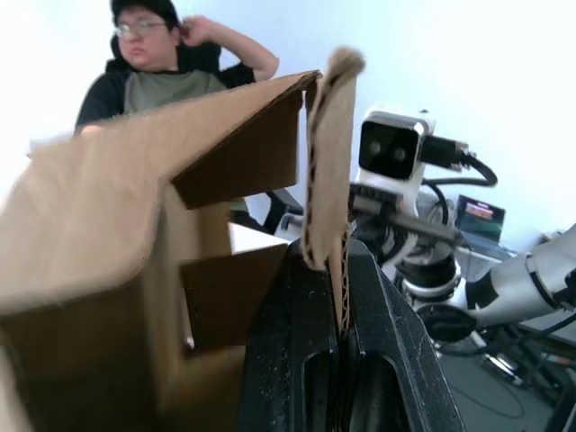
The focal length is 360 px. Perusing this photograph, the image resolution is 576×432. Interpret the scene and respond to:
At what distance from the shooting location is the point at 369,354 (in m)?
0.058

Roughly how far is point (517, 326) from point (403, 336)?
0.414 meters

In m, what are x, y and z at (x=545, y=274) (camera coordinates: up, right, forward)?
(-0.057, 0.245, 0.331)

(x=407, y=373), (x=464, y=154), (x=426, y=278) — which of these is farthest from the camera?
(x=426, y=278)

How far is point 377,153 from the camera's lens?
239 mm

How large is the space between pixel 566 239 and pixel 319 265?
0.365 m

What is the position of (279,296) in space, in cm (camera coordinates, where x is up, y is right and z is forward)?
(-1.5, -0.2, 6.7)

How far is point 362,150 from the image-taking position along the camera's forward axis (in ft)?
0.811

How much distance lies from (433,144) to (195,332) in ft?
0.598

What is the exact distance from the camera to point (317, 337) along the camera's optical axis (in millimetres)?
60

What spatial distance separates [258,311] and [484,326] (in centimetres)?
40.4

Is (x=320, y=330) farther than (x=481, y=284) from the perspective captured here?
No

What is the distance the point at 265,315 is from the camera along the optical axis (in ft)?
0.214

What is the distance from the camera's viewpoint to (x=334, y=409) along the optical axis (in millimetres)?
63

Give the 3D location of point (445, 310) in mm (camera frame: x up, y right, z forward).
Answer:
(-106, 175, 390)

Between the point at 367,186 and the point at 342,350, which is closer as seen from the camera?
the point at 342,350

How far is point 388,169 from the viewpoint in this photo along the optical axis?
0.239 meters

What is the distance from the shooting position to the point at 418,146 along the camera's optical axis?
0.223 metres

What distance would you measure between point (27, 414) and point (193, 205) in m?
0.083

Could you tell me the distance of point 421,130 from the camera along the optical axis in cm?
22.2

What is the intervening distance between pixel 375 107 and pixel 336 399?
22.5 cm

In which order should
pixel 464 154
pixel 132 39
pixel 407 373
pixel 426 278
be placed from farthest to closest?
pixel 132 39, pixel 426 278, pixel 464 154, pixel 407 373

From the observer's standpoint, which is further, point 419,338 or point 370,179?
point 370,179
